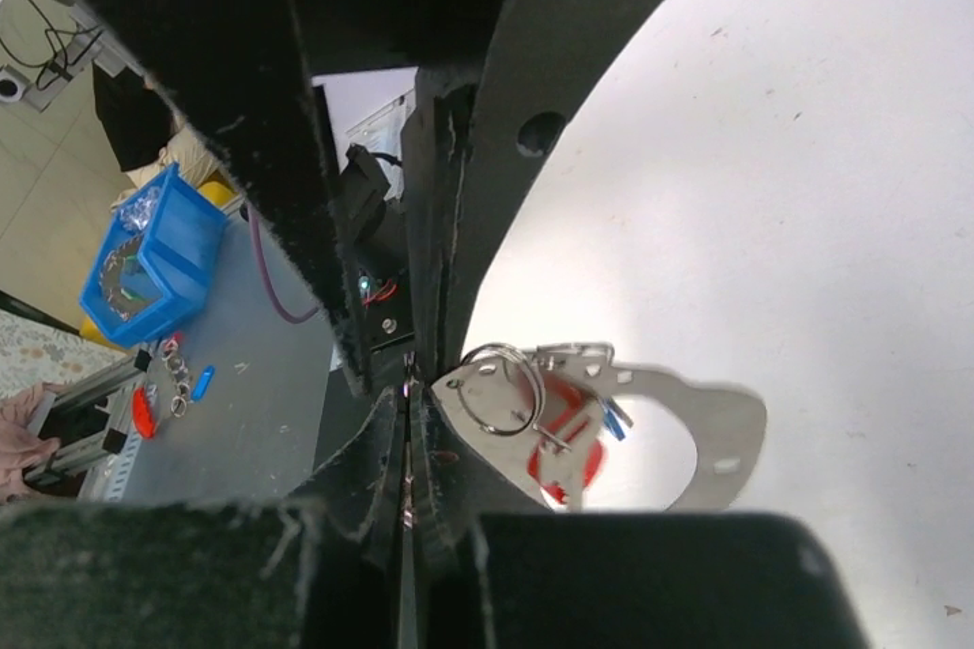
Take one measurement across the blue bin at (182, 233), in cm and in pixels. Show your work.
True size ≈ 24.3 cm
Edge pixels: (94, 321), (213, 206)
Size in pixels = sqrt((213 - 94)^2 + (321 - 206)^2) = 165 px
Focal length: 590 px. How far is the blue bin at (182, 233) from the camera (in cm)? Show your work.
Depth = focal length * true size / size in pixels = 590 * 24.3 / 165 = 86.9 cm
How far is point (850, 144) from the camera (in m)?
0.360
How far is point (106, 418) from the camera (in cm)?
84.9
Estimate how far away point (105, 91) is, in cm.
247.0
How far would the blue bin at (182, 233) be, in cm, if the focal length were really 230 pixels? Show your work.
Depth = focal length * true size / size in pixels = 230 * 24.3 / 165 = 33.9 cm
